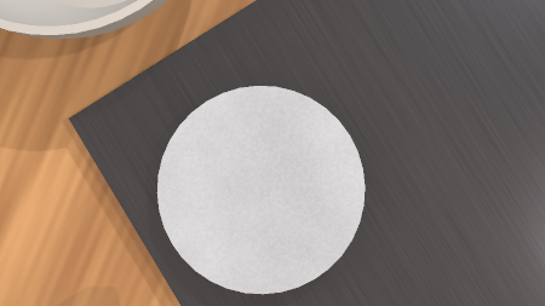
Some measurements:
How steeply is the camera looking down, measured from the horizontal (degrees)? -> 82 deg
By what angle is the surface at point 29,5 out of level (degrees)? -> 49 deg
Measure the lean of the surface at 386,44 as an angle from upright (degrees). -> 90 deg
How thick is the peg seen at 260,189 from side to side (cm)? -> 5 centimeters
